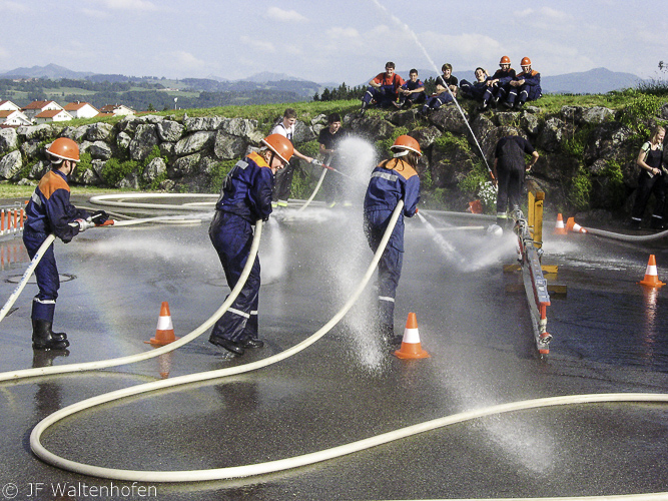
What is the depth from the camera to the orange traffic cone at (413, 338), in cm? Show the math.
Edge pixels: (411, 312), (411, 359)
Real size parallel to the image plane ≈ 39.3 cm
Apparent size = 359 - 312 = 47 px
Focal length ≈ 700 px
Depth = focal length × real size / apparent size = 700 × 39.3 / 47 = 585.3 cm
